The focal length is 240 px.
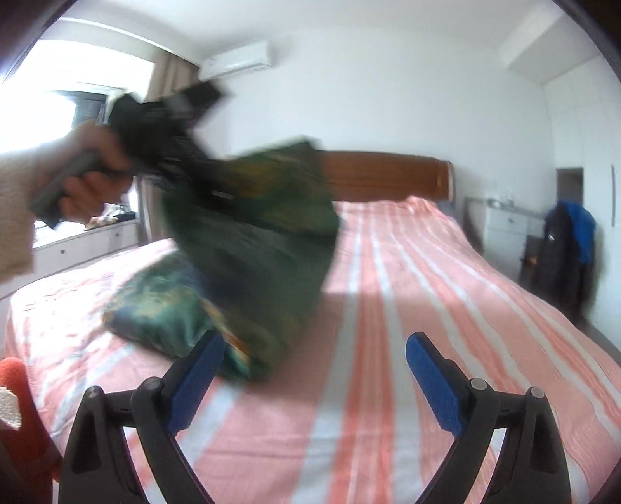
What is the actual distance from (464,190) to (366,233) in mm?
1257

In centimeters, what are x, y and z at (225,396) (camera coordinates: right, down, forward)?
(-9.6, 13.6, 22.2)

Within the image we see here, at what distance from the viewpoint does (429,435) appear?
0.145m

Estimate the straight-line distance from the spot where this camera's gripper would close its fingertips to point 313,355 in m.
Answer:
0.196

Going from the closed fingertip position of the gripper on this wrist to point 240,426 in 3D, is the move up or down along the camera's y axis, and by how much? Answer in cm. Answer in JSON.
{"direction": "down", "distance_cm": 10.7}

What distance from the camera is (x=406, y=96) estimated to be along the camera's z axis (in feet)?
5.292

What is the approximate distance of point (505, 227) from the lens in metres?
1.322

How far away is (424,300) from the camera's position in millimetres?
464

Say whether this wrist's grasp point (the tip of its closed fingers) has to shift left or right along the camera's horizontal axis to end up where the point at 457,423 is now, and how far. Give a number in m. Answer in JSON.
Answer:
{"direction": "right", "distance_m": 0.046}

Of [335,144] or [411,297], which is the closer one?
[411,297]

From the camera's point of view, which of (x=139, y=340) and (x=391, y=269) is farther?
(x=391, y=269)

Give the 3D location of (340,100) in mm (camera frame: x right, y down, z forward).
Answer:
(253, -1552, 1754)

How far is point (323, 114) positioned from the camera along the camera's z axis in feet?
5.979

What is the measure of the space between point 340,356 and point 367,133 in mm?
2031

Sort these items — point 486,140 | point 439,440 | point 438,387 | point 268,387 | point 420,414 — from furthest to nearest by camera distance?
1. point 486,140
2. point 268,387
3. point 420,414
4. point 439,440
5. point 438,387

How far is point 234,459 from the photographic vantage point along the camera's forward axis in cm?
13.6

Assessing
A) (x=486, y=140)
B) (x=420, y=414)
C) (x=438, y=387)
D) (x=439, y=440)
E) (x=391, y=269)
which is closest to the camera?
(x=438, y=387)

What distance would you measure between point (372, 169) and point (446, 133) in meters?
0.836

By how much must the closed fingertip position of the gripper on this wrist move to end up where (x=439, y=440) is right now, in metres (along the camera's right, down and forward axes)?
(0.105, 0.105, 0.009)

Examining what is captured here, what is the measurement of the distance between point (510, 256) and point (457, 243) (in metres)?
0.805

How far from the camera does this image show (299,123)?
1.887m

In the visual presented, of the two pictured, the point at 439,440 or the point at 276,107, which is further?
the point at 276,107

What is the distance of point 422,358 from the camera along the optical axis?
0.089 metres

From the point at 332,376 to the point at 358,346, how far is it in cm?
7.8

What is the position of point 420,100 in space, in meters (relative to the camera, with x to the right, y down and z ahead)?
(0.976, -1.558, 1.595)

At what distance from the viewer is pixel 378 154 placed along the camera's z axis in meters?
1.745

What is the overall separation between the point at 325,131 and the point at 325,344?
6.692 ft
